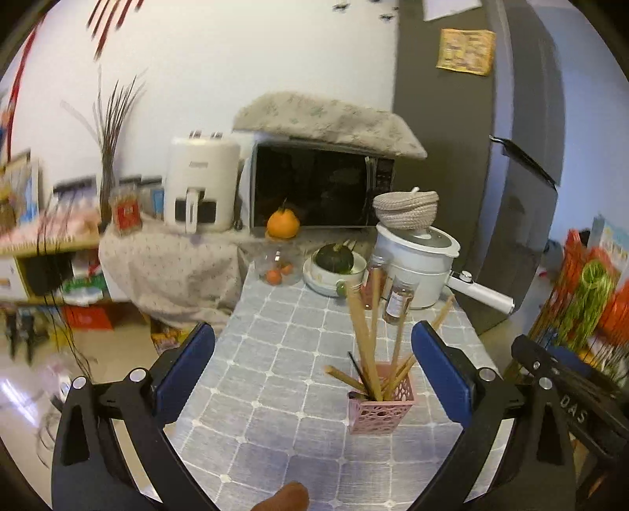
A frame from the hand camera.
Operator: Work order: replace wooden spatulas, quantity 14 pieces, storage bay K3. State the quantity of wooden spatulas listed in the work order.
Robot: 14 pieces
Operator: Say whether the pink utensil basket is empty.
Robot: No, it holds utensils.
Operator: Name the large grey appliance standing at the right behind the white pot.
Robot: A refrigerator
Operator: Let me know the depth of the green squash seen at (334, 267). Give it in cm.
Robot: 62.7 centimetres
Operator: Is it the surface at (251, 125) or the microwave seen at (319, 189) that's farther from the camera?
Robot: the microwave seen at (319, 189)
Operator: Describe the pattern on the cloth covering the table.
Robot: It has a grid of grey squares separated by pale lines.
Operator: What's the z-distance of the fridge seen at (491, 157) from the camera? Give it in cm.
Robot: 55.1 centimetres
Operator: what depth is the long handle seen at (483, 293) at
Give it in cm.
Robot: 51.7 centimetres
